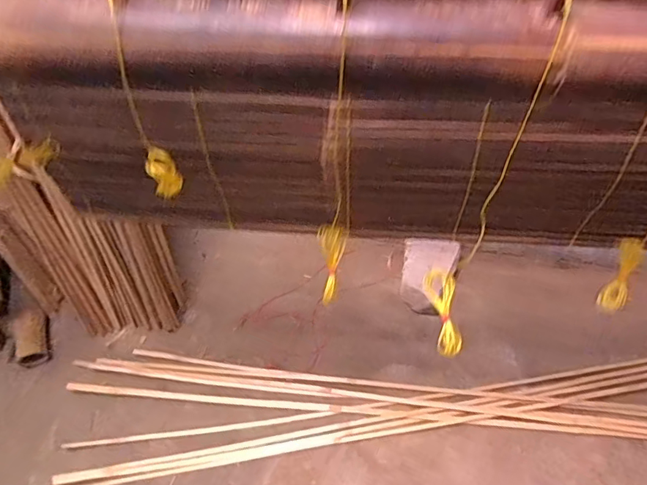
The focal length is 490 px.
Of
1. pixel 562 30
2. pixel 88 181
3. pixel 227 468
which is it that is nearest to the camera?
pixel 562 30

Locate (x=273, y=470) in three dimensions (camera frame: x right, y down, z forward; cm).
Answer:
(-10.3, 47.1, 101.5)

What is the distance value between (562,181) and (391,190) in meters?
0.193

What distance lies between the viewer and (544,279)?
1237 millimetres

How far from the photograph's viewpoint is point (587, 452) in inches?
39.48

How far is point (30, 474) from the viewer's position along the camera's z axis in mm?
1017

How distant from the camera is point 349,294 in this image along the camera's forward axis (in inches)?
49.36

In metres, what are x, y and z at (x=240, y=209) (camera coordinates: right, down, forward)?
(-0.109, -0.044, 0.650)

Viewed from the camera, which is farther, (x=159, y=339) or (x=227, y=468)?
(x=159, y=339)

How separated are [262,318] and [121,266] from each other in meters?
0.354

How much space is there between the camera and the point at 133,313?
117.0cm

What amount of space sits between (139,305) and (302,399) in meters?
0.441

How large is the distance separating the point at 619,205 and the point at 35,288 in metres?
1.218

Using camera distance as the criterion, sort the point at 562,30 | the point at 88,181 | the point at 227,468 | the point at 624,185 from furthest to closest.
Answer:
the point at 227,468 > the point at 88,181 > the point at 624,185 > the point at 562,30

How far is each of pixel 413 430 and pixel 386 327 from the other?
0.810ft

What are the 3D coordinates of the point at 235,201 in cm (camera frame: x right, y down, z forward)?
(-11.4, -5.3, 63.8)

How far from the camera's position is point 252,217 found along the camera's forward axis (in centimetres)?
66.4

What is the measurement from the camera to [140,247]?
3.573 ft

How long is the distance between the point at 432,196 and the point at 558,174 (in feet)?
0.463

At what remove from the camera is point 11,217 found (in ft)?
3.316

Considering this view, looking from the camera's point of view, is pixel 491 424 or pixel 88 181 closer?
pixel 88 181

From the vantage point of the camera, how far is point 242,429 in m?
1.056

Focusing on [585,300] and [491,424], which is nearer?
[491,424]
